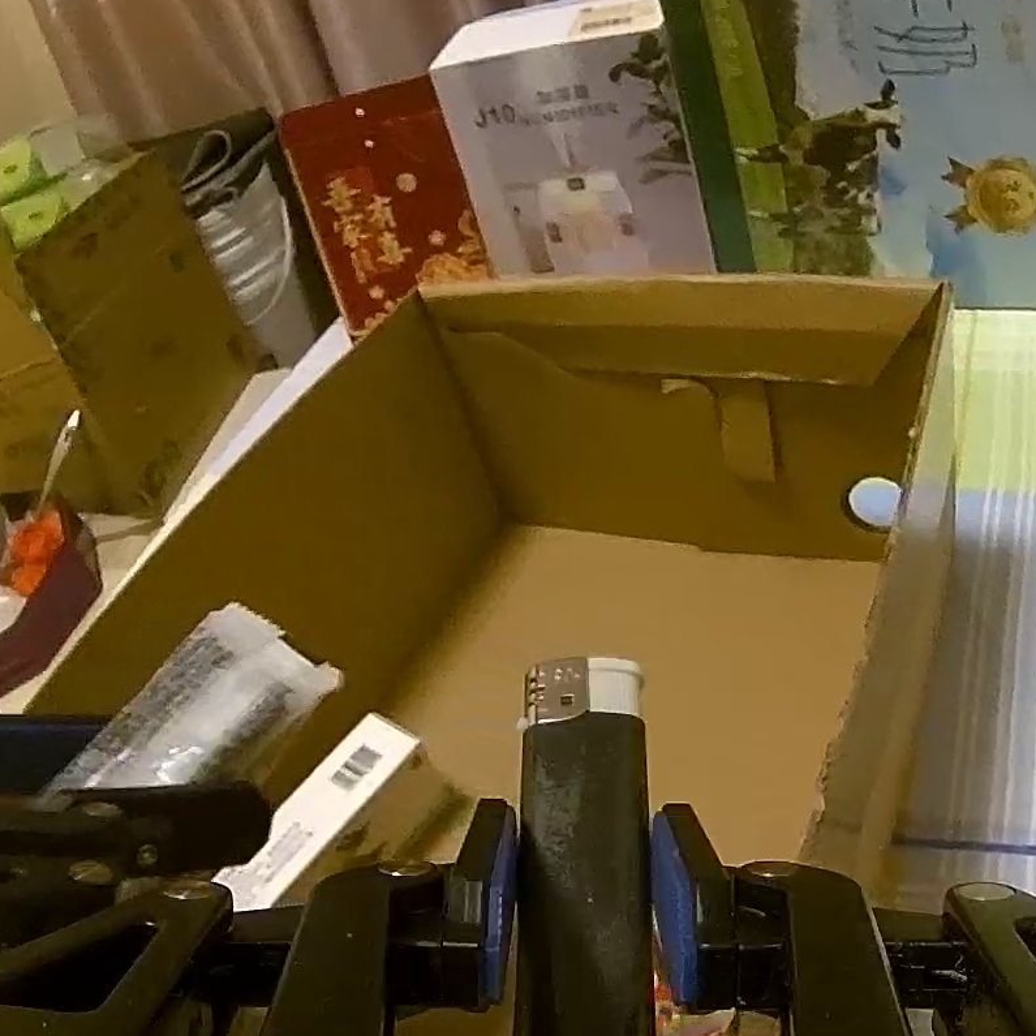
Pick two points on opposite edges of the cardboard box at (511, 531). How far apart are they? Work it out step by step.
Physical size ≈ 19.2 cm
Endpoints: (461, 786), (562, 280)
Apparent size = √((562 − 461)² + (786 − 280)²) = 516 px
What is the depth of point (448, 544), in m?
0.422
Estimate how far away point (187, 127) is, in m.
1.587
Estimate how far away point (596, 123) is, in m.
0.480
